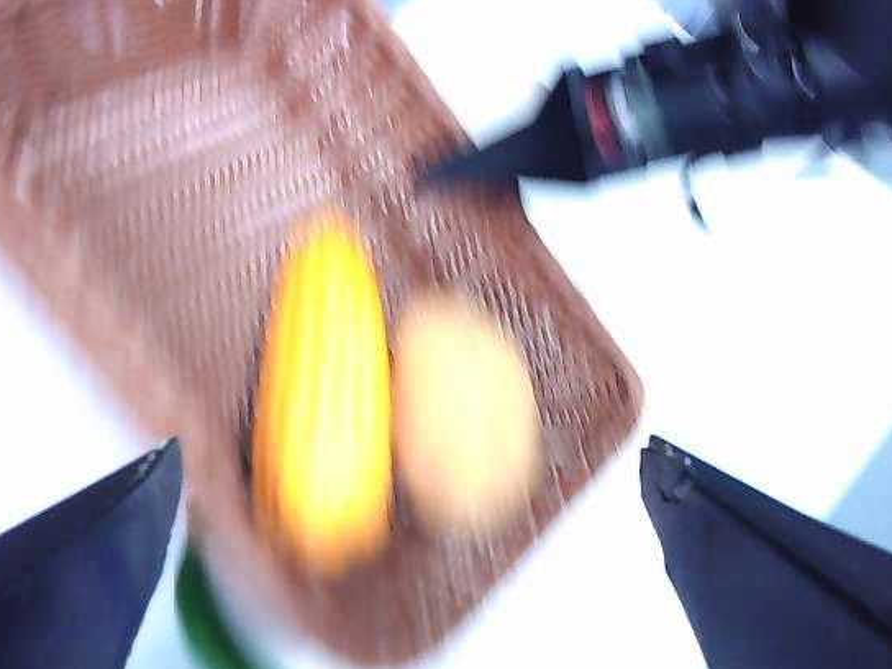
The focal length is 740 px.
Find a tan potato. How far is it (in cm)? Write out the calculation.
Pixel: (464, 402)
Edge pixels: (395, 416), (537, 408)
Apparent span = sqrt((537 - 395)^2 + (416 - 408)^2) = 142 px
Real span: about 6.5 cm
Distance = focal length * real span / apparent span = 740 * 6.5 / 142 = 33.9 cm
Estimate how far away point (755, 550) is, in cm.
9.0
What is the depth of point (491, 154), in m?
0.329
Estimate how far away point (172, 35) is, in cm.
36.8
